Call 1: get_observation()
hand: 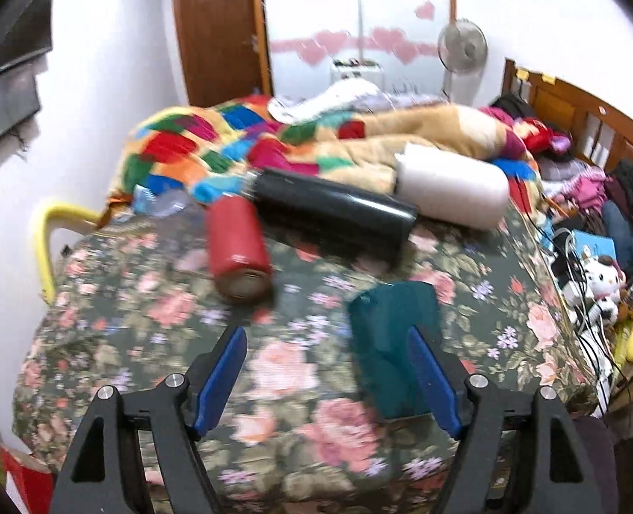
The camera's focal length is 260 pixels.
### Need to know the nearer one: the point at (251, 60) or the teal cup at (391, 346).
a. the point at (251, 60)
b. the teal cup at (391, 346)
b.

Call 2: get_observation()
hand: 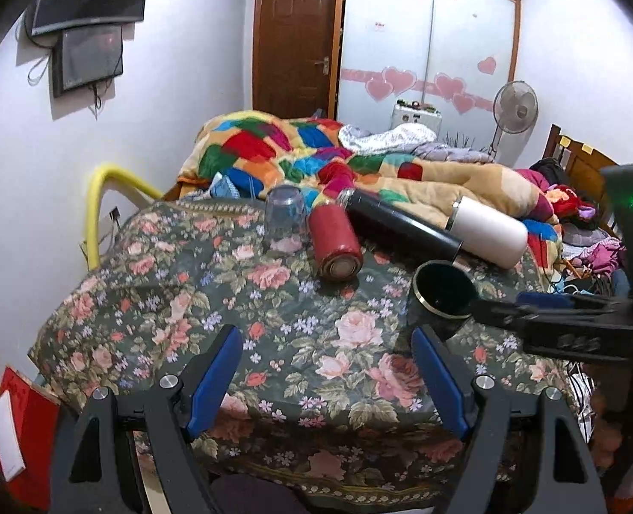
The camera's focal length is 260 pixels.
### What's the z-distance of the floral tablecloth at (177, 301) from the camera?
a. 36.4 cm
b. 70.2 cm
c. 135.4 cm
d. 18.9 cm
a.

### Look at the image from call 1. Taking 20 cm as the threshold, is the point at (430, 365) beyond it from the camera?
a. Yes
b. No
b.

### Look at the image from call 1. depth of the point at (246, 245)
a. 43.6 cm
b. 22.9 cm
b.

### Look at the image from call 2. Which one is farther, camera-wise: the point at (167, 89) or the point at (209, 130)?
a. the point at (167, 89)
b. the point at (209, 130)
a.

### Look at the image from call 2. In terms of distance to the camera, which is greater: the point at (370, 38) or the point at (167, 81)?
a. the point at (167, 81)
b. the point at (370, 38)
b.

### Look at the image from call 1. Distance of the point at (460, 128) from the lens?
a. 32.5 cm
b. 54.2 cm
b.

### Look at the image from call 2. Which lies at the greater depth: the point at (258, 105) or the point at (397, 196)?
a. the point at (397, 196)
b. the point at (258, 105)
b.

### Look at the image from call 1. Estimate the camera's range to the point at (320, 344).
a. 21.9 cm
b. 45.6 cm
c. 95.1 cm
a.

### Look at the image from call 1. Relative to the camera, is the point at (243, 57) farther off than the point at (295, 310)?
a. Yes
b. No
a.

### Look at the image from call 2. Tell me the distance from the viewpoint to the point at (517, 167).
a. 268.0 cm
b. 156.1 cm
b.

